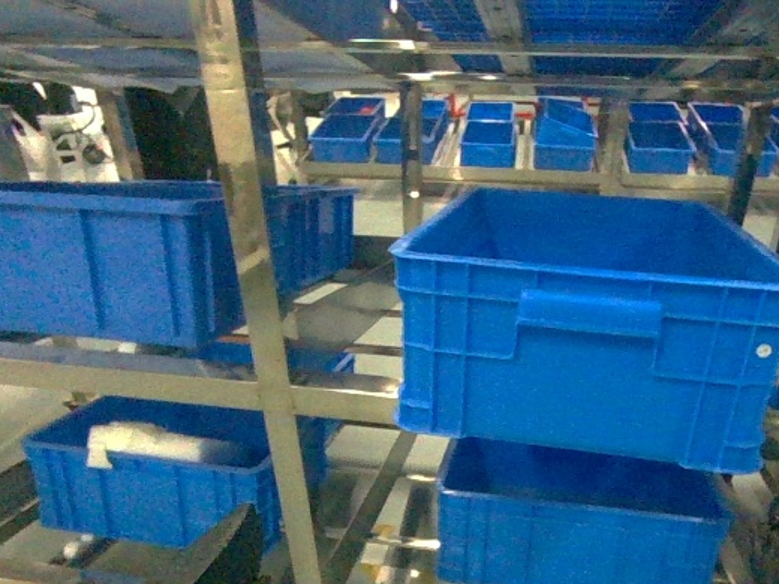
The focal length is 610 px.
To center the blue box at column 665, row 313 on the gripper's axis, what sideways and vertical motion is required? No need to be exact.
right: 14 centimetres, down: 12 centimetres

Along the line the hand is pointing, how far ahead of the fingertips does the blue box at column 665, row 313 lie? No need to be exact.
roughly 34 centimetres

